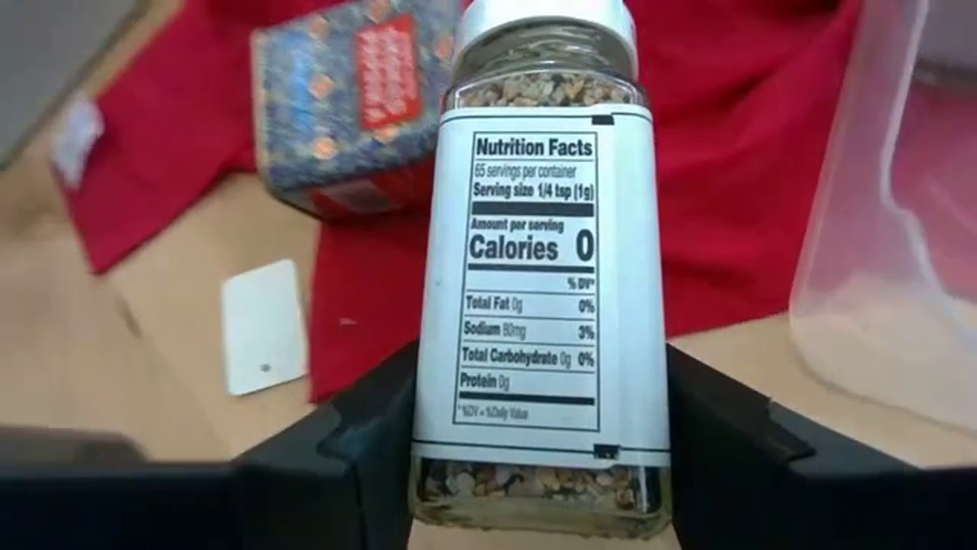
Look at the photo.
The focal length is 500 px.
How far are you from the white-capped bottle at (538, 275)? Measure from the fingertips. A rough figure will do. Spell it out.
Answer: Three centimetres
